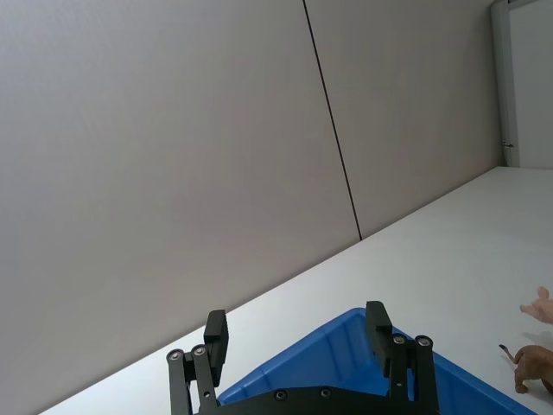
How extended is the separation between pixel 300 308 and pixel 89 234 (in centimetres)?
31.0

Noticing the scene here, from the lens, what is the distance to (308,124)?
571 mm

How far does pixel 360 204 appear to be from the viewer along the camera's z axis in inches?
25.44

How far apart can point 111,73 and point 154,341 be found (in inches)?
14.98

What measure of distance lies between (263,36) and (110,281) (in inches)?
16.53

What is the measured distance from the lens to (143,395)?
42.4 cm

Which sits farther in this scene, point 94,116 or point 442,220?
point 442,220

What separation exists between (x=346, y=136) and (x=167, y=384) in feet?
1.55

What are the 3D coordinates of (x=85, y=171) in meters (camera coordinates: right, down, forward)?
(-0.248, -0.040, 0.435)

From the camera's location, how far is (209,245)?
52.3cm

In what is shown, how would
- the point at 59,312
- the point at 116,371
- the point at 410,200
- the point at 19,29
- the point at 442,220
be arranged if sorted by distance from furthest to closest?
the point at 410,200 → the point at 442,220 → the point at 116,371 → the point at 59,312 → the point at 19,29

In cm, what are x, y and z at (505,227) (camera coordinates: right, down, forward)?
(37.2, 4.2, 55.3)

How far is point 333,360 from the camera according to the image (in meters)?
0.34

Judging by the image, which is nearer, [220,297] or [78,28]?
[78,28]

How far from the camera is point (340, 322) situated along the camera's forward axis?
0.34 metres

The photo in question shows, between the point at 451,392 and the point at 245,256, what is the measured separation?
1.151 ft

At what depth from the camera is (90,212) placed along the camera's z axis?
1.453 feet

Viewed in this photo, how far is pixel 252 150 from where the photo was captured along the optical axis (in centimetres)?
53.3

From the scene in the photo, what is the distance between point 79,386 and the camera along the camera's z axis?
0.47m

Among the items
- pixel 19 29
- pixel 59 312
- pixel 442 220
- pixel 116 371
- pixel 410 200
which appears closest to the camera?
pixel 19 29

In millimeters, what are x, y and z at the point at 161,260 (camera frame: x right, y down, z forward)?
(-170, 85, 494)

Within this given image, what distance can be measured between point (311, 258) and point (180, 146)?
29.8 cm

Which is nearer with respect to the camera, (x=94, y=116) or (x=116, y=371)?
(x=94, y=116)
